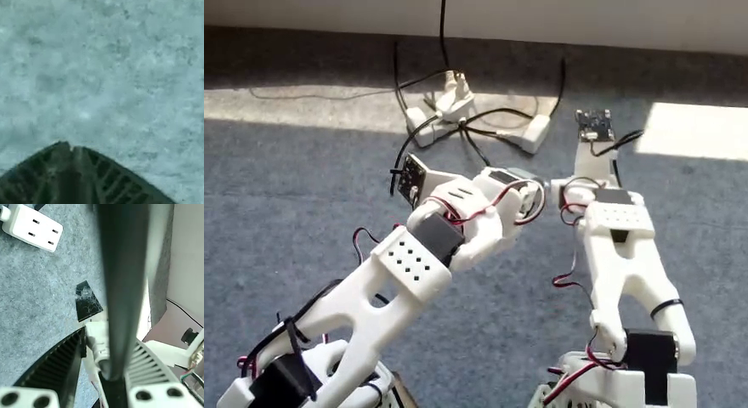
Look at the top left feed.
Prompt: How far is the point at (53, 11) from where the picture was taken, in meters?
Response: 0.170

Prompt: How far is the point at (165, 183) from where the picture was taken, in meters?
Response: 0.169

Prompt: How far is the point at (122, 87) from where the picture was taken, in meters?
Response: 0.169

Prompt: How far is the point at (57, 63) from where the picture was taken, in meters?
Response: 0.170

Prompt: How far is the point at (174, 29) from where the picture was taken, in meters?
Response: 0.170

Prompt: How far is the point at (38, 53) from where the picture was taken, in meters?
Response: 0.170

